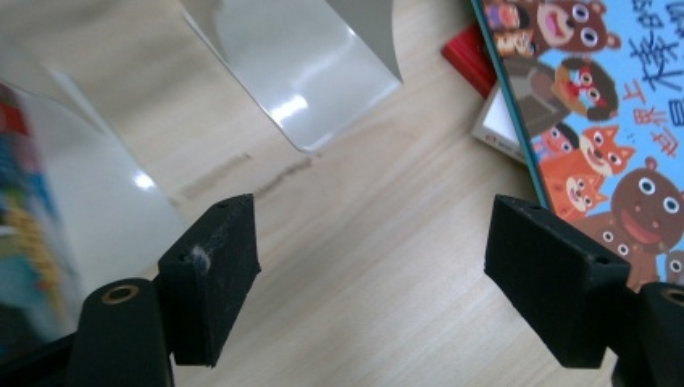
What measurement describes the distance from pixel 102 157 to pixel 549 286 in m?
0.233

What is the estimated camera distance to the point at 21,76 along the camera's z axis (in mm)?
212

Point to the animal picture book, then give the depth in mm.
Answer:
[600, 121], 203 mm

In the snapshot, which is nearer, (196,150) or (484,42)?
(196,150)

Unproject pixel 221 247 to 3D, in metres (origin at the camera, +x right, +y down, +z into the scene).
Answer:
(-0.025, 0.011, 0.073)

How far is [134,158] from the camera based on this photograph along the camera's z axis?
0.685 feet

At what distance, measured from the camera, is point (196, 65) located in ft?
0.748

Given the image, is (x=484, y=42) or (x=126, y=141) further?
(x=484, y=42)

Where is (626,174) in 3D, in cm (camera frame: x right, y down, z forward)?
(16.0, -1.1, 19.6)

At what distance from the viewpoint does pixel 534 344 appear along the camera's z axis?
0.662 feet

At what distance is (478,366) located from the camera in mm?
196

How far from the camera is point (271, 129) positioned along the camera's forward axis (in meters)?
0.221

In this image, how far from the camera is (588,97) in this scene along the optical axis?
0.207 m

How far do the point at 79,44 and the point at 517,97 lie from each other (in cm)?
27.5

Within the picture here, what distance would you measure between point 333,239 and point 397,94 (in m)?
0.107

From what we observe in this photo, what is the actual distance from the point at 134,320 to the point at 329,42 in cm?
22.3

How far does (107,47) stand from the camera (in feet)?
0.741

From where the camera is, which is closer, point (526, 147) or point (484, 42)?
point (526, 147)
